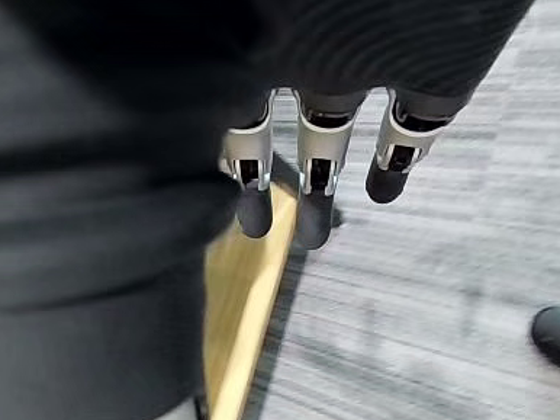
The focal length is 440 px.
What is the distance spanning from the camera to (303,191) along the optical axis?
0.551 feet

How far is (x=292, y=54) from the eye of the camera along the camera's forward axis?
0.075 metres

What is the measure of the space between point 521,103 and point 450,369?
1.207 feet

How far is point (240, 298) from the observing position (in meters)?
0.611

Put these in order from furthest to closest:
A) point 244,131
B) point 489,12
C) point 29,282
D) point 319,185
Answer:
point 319,185 → point 244,131 → point 489,12 → point 29,282

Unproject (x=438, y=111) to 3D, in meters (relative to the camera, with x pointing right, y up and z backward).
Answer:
(0.038, 0.024, -0.110)

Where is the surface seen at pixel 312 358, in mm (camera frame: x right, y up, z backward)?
(49, -227, -652)

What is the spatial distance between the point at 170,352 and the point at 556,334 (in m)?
0.564

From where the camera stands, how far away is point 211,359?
602 millimetres

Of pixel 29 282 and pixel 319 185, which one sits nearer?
pixel 29 282

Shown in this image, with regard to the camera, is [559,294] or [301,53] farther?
[559,294]

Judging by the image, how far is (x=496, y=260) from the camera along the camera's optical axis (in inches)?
22.31

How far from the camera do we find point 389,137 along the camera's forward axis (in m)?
0.142

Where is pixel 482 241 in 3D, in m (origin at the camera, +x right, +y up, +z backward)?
(0.267, -0.043, -0.582)

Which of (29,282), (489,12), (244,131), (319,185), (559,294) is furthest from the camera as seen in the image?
(559,294)

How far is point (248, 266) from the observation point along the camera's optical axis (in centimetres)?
61.8

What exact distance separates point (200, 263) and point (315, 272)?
639mm

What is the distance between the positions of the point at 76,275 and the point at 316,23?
4.9 cm

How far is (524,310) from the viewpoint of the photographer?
1.757ft

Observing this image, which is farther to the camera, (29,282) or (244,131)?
(244,131)

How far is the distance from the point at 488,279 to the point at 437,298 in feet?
0.223

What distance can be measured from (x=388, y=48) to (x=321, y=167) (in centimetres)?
8.2

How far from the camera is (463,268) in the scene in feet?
1.915
